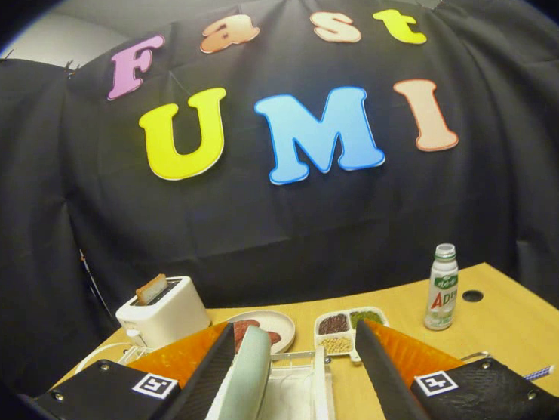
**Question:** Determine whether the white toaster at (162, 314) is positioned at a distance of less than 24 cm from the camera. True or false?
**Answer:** false

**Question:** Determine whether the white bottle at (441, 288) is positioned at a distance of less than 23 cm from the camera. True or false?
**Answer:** false

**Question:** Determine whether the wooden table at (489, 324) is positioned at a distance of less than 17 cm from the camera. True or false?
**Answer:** false

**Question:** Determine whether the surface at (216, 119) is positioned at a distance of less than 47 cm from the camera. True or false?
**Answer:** false

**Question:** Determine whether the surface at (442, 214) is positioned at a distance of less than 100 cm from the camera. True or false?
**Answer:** true

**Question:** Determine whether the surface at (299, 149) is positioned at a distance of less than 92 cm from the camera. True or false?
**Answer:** true

